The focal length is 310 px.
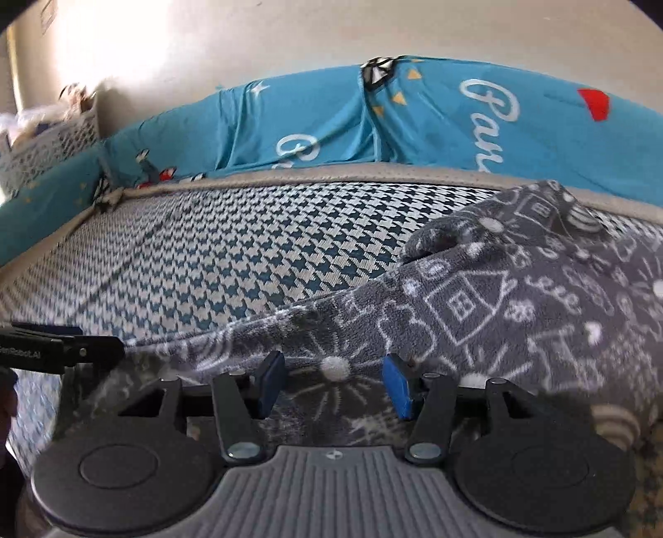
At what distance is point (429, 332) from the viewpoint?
6.12 inches

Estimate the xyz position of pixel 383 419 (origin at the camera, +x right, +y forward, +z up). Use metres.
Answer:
(0.023, 0.135, -0.063)

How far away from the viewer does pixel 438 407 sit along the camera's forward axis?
7.4 cm

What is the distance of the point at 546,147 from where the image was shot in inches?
12.17

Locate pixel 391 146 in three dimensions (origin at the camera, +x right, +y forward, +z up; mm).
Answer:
(80, 390, 193)

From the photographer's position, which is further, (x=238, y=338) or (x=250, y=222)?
(x=250, y=222)

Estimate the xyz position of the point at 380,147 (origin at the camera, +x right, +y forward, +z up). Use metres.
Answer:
(0.064, 0.390, 0.191)

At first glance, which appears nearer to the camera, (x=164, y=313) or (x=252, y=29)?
(x=164, y=313)

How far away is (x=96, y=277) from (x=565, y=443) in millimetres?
482

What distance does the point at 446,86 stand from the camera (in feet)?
1.086

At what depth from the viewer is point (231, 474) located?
0.049 meters

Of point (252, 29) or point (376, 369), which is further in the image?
point (252, 29)

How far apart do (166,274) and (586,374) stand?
370 mm

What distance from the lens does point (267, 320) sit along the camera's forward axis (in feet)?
0.613

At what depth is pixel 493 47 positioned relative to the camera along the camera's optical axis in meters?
0.328

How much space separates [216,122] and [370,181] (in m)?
0.315

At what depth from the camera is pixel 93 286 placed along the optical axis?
32.2 centimetres

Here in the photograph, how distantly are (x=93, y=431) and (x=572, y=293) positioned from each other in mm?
196

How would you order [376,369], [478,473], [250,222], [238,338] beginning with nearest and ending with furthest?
[478,473]
[376,369]
[238,338]
[250,222]

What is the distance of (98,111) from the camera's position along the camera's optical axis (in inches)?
24.36

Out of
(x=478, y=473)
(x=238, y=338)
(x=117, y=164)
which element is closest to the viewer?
(x=478, y=473)

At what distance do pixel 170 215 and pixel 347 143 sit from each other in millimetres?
288

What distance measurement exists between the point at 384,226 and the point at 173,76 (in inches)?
25.34
